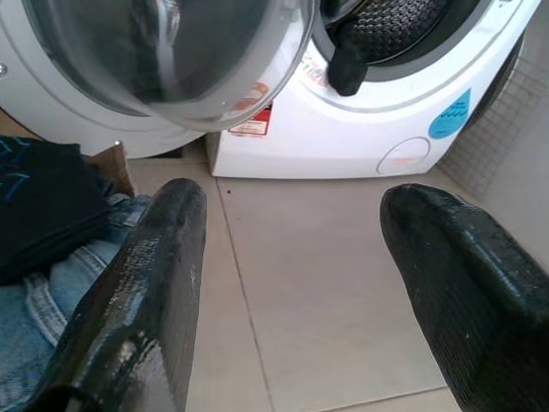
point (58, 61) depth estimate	0.37 metres
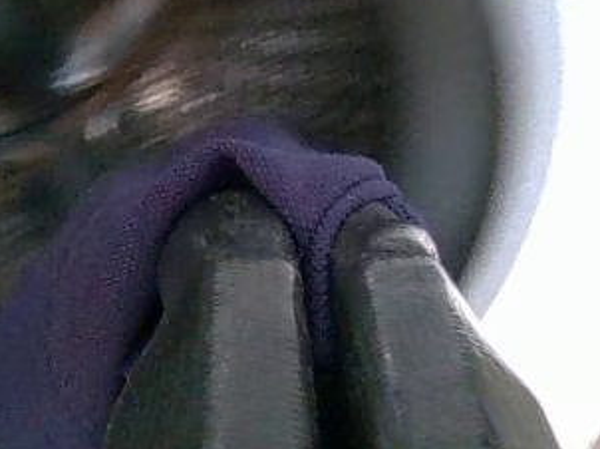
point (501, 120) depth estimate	0.27 metres
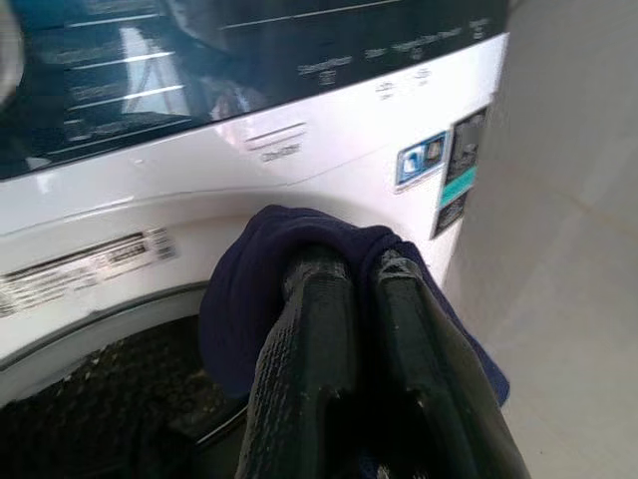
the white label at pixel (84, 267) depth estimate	0.19 metres
